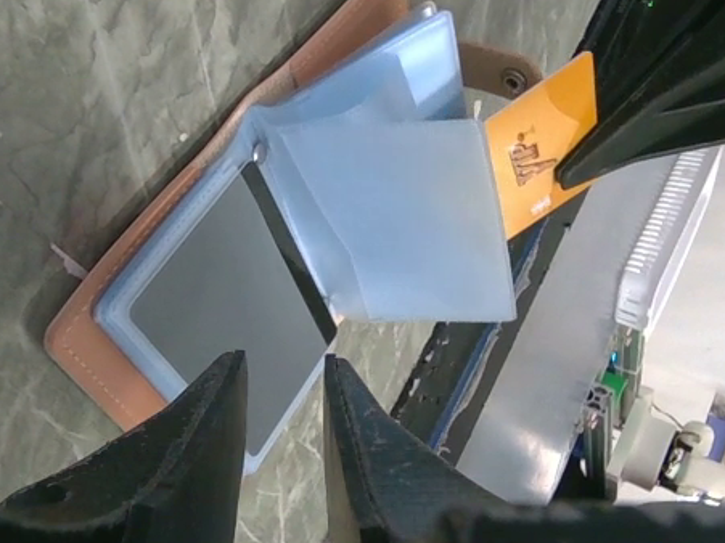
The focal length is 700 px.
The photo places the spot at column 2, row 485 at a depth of 6.2 inches.
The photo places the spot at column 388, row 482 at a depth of 3.2 inches.
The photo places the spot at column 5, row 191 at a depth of 5.4 inches.
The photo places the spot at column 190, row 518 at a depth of 3.3 inches.
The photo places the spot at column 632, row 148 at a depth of 10.1 inches.
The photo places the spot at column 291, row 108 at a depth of 7.6 inches.
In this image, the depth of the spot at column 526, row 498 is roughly 27.4 inches.
